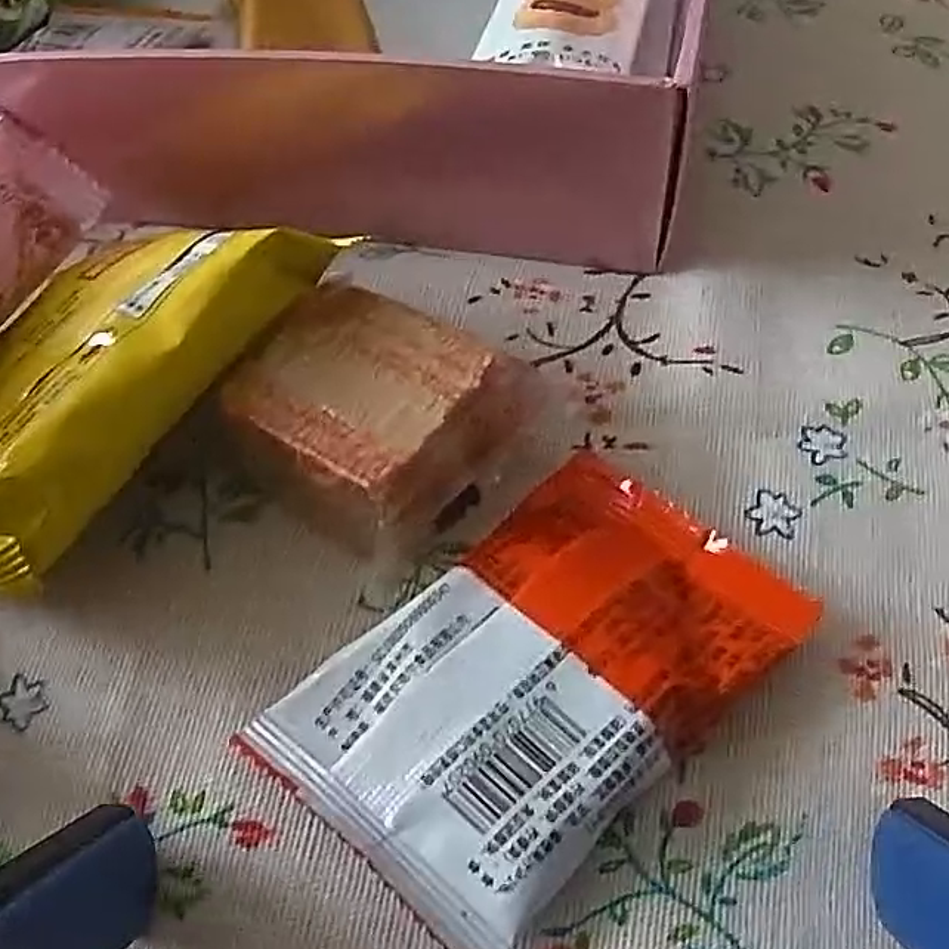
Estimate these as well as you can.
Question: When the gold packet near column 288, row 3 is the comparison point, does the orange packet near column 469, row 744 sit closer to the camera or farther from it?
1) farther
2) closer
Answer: 2) closer

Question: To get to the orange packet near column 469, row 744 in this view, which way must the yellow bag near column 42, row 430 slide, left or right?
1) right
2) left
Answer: 1) right

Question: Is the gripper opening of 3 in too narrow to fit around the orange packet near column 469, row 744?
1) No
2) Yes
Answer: 1) No

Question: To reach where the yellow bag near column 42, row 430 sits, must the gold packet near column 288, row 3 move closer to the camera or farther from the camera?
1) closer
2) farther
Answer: 1) closer

